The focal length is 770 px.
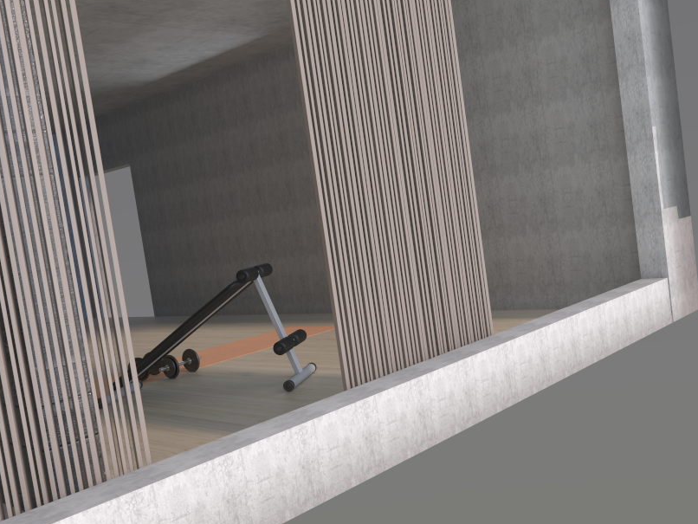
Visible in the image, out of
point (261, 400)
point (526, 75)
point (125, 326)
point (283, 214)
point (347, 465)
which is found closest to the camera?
point (125, 326)

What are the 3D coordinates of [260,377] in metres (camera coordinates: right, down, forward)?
(-0.59, 0.76, 5.11)

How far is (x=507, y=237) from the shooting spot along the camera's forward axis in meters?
6.34

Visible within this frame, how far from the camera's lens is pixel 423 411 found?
3.24 meters

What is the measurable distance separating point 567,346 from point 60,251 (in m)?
2.75

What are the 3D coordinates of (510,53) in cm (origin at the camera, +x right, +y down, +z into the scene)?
(129, -166, 609)

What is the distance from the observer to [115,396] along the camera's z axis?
497 cm

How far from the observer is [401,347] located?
3.48 meters

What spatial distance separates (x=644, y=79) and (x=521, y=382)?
2.47 m

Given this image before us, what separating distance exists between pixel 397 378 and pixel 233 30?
15.4ft

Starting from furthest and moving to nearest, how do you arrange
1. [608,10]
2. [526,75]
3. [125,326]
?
[526,75], [608,10], [125,326]

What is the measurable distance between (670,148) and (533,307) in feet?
5.56

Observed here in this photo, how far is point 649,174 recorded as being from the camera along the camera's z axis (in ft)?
16.8

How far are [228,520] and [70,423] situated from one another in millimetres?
592

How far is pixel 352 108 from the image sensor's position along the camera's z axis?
3.35 metres

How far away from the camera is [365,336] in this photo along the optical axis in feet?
10.9

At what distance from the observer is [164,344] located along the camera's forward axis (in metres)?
4.77

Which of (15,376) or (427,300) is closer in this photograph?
(15,376)

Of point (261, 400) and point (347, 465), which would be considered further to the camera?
point (261, 400)

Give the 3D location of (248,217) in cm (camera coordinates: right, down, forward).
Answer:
(-112, -49, 869)

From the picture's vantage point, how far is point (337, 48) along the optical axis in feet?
10.9

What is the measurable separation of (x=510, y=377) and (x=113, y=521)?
2.09 meters

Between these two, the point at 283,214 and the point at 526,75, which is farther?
the point at 283,214
